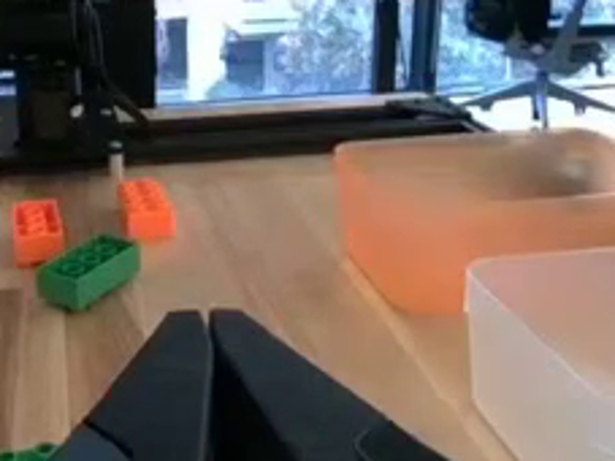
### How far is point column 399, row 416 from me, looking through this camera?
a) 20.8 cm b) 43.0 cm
b

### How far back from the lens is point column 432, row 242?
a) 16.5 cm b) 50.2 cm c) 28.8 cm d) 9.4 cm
b

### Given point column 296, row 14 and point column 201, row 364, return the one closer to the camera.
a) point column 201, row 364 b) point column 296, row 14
a

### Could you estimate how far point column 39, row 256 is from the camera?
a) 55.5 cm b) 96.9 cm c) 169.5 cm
a

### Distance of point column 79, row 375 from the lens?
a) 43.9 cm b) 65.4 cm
a

